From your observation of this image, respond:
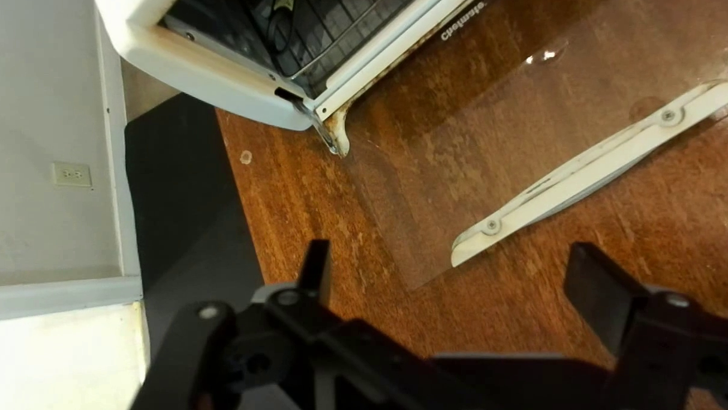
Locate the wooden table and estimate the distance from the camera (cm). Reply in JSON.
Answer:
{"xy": [294, 198], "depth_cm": 42.0}

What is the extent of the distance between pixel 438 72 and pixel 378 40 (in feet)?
0.182

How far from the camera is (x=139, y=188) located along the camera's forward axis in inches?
67.12

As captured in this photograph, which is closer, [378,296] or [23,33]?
[378,296]

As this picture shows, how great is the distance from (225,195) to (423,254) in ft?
4.061

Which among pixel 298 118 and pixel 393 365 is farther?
pixel 298 118

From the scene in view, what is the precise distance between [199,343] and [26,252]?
1599mm

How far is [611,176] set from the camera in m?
0.295

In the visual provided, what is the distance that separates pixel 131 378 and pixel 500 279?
1.787 meters

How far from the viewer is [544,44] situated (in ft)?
1.060

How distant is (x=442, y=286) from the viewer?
0.347 metres

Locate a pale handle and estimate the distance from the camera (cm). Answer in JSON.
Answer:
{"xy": [580, 178], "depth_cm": 27.3}

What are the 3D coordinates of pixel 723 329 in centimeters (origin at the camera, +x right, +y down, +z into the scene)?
(9.1, 3.2, 11.1)

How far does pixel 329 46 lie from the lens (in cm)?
33.7

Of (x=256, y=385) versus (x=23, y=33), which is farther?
(x=23, y=33)

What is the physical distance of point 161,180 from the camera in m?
1.645

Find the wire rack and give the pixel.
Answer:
(339, 36)

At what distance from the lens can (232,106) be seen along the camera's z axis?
31.3 centimetres

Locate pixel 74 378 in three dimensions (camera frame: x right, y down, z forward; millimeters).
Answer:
(-997, 597, 1511)

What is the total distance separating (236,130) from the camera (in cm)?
46.0
